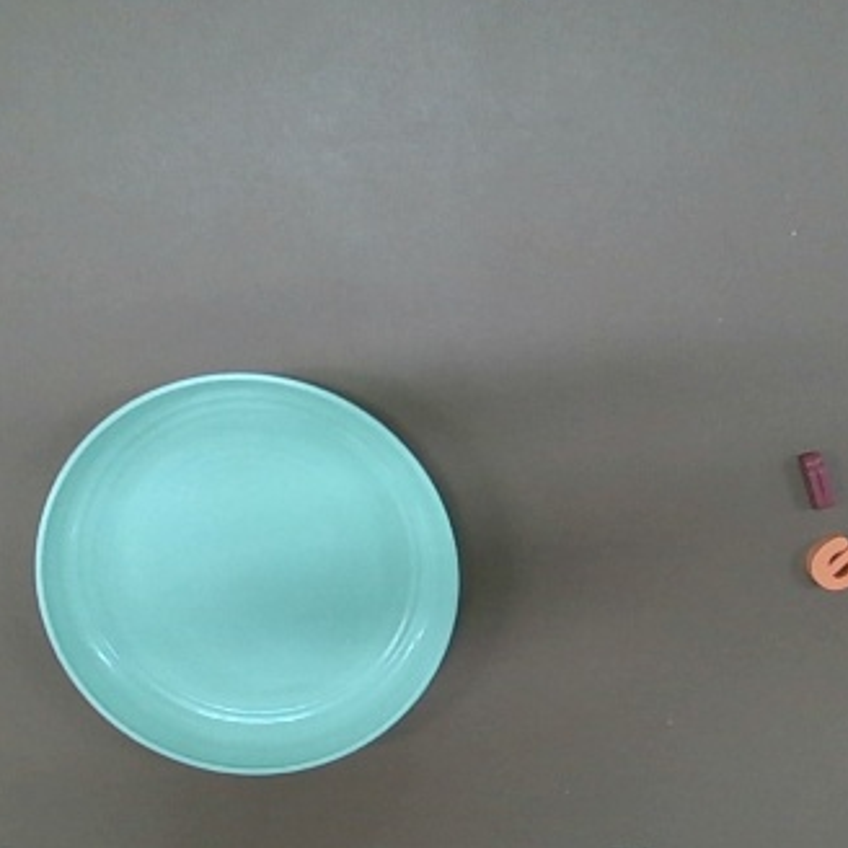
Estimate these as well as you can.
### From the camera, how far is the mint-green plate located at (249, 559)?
485 mm, roughly.

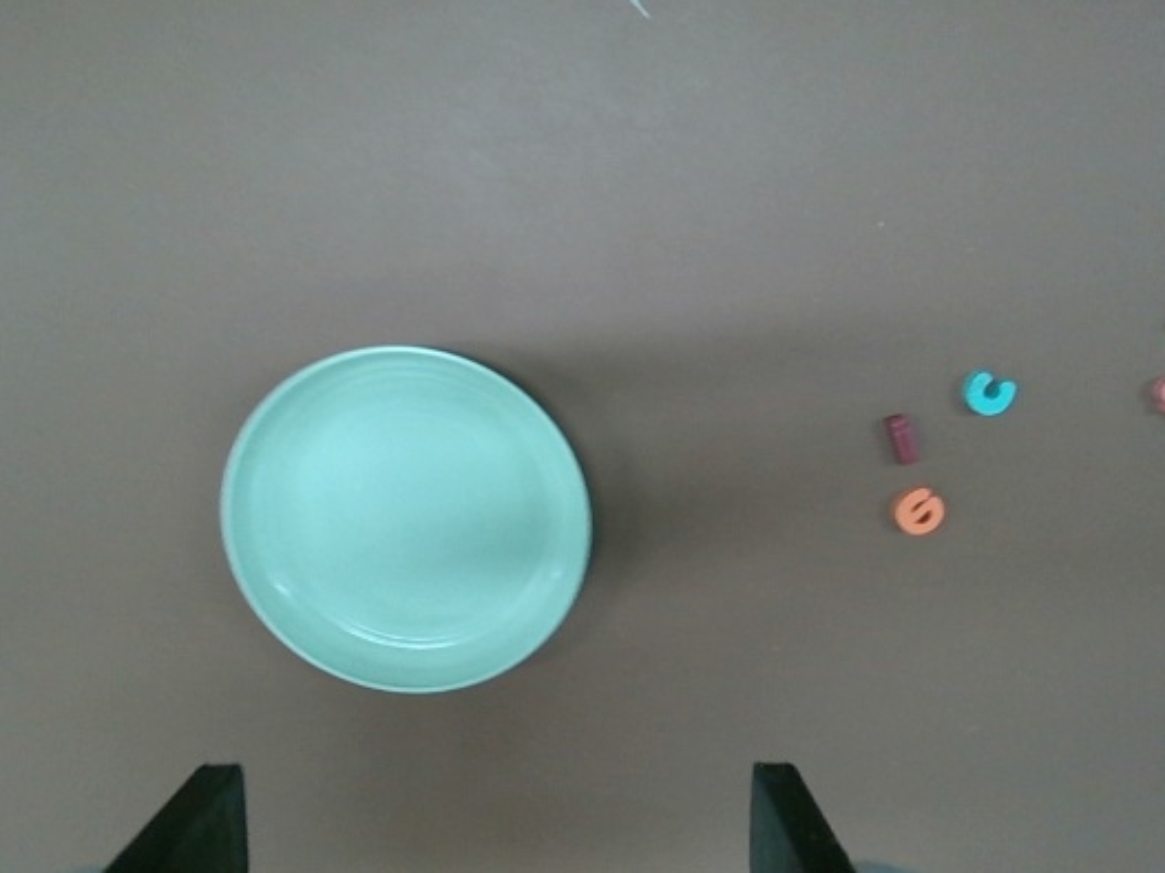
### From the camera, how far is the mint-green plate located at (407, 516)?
480 mm, roughly.

